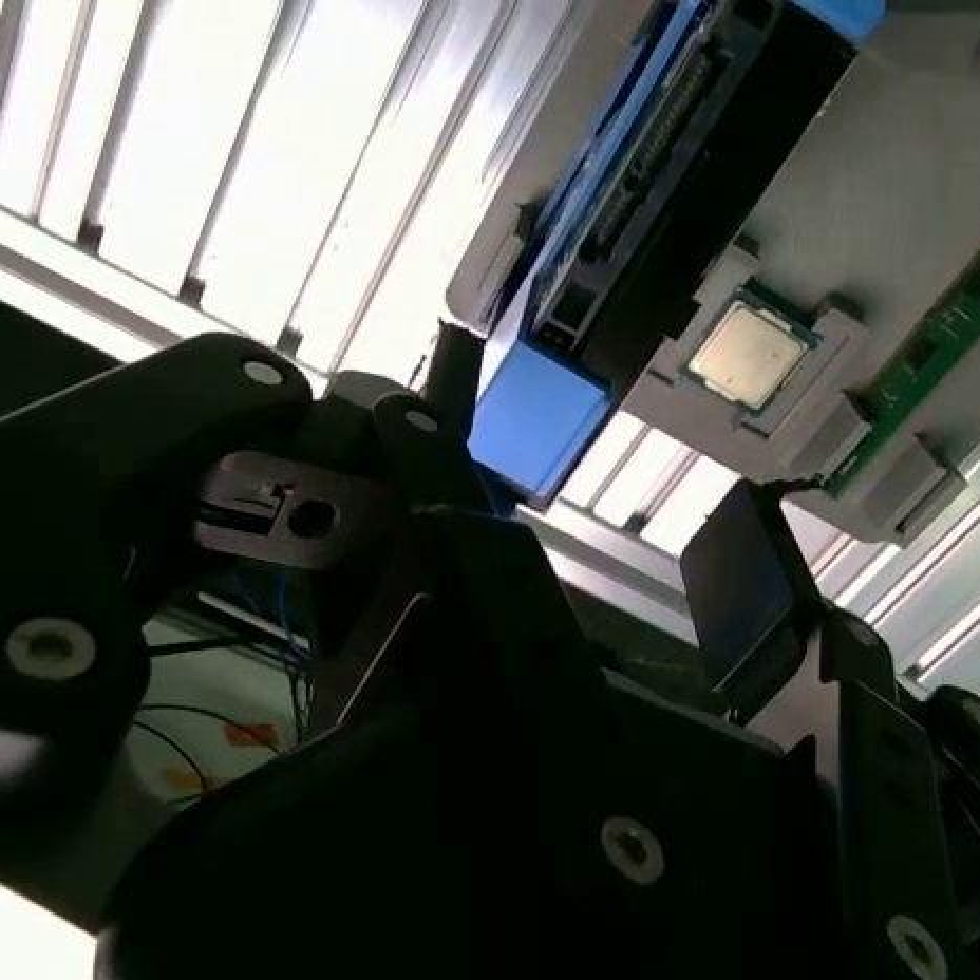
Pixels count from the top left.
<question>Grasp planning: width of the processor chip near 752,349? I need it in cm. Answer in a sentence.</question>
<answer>Measured across, the processor chip near 752,349 comes to 3.3 cm.</answer>
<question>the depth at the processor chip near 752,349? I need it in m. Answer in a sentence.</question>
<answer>Relative to the camera, the processor chip near 752,349 sits at a depth of 0.294 m.</answer>
